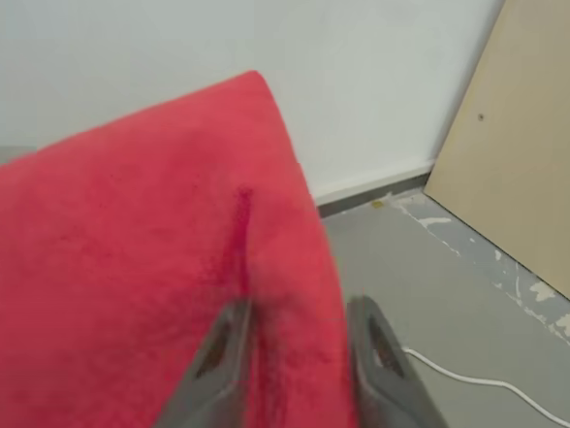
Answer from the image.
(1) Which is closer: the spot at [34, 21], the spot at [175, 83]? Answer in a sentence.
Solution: Checking the spot at [34, 21] against the spot at [175, 83], the one with less depth is the spot at [34, 21].
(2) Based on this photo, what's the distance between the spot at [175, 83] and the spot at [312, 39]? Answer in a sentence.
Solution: The distance separating the spot at [175, 83] and the spot at [312, 39] is roughly 195 millimeters.
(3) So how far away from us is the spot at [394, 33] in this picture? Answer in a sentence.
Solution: The distance between the lens and the spot at [394, 33] is 764 millimeters.
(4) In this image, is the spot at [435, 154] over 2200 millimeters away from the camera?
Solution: No
